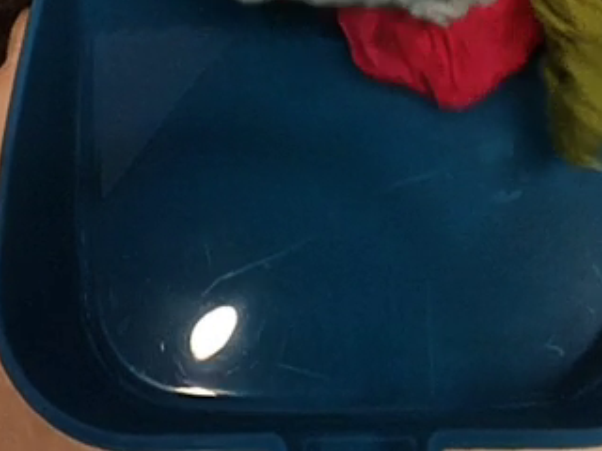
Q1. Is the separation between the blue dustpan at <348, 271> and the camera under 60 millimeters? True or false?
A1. false

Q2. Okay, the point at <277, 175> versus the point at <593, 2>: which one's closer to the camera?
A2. the point at <593, 2>

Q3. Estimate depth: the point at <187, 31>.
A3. 126 millimeters

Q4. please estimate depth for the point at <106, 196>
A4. 122 millimeters

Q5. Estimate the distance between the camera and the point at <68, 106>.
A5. 120 millimeters

